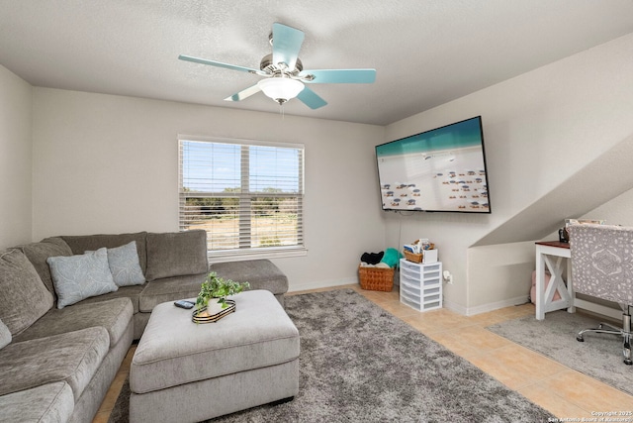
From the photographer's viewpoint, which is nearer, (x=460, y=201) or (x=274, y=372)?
(x=274, y=372)

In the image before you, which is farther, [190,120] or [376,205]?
[376,205]

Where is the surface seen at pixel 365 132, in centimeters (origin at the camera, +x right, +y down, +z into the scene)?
(75, -121, 438)

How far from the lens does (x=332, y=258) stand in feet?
13.8

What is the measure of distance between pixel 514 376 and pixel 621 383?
655 mm

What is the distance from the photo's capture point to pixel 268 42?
2082 mm

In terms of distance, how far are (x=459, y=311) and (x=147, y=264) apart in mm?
3378

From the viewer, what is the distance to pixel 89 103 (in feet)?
10.0

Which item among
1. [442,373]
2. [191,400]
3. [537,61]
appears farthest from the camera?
[537,61]

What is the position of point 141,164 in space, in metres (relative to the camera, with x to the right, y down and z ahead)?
(-2.00, -0.53, 3.28)

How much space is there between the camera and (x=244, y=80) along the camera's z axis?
9.00ft

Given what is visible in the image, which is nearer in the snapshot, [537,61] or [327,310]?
[537,61]

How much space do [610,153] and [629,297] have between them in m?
1.10

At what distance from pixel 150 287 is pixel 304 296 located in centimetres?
180

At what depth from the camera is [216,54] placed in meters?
2.27

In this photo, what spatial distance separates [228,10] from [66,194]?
2.68 metres

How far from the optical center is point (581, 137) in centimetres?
231

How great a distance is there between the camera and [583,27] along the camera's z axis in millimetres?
1915

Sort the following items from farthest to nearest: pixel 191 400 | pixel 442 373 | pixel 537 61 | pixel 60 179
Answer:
1. pixel 60 179
2. pixel 537 61
3. pixel 442 373
4. pixel 191 400

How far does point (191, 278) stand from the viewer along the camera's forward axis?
2.86 meters

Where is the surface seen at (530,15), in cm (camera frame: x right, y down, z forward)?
(133, -122, 178)

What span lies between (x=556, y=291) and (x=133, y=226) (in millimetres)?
4800

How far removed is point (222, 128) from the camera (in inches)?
141
